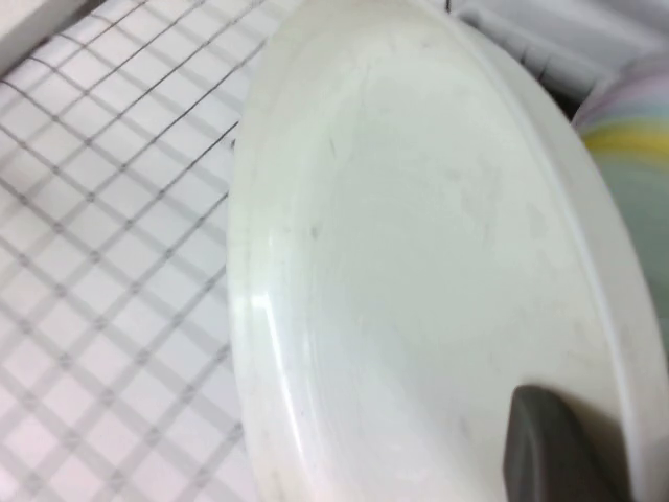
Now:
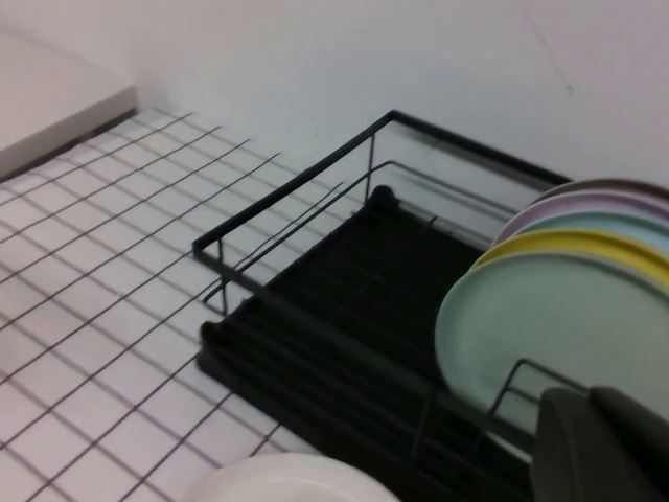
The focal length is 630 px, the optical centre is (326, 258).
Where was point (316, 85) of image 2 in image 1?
out of view
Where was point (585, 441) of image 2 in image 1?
on the gripper
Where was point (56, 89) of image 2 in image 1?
out of view
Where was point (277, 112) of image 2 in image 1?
out of view
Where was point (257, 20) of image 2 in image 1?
out of view
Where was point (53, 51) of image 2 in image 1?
out of view
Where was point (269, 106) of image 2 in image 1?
out of view
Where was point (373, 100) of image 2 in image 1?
out of view
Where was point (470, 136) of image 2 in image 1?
out of view
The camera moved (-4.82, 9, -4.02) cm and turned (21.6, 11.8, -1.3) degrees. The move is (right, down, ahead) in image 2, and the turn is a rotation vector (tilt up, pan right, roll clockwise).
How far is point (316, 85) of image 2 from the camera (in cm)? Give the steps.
Match in image 1: out of view, so can't triangulate
Depth by eye ≈ 74.2 cm
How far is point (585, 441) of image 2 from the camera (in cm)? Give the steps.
Match in image 1: it moves with the camera, so can't triangulate
Depth by eye ≈ 9.2 cm
